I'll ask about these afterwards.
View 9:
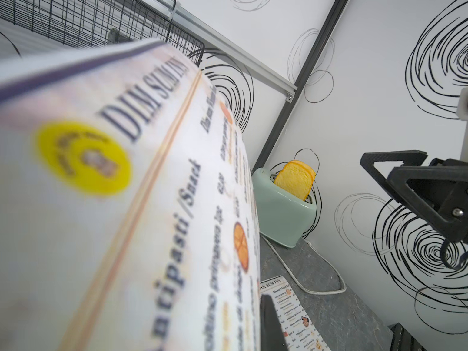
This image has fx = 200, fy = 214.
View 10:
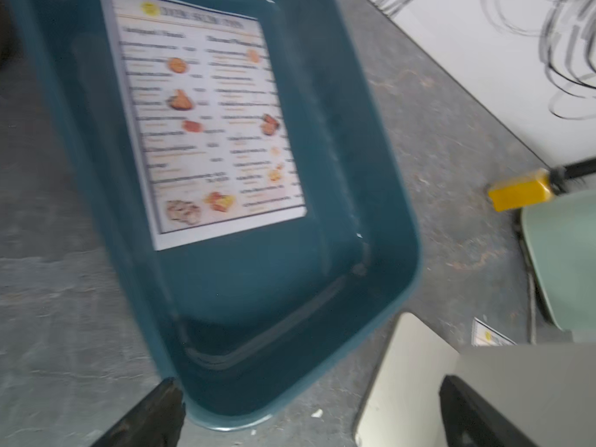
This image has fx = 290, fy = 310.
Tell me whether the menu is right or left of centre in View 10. left
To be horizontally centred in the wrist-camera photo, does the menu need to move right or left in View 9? left
